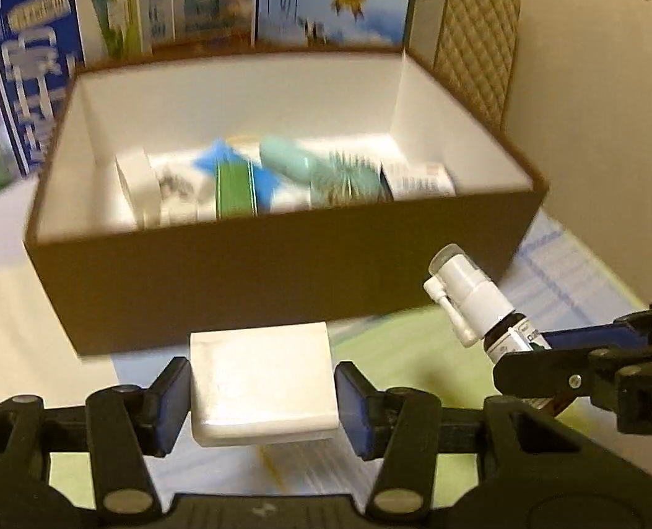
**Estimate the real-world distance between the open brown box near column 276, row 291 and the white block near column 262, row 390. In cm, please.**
14.9

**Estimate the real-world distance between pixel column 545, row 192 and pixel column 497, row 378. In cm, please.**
18.0

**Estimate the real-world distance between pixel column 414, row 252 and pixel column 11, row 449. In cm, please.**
27.1

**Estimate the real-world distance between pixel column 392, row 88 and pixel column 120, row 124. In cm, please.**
29.4

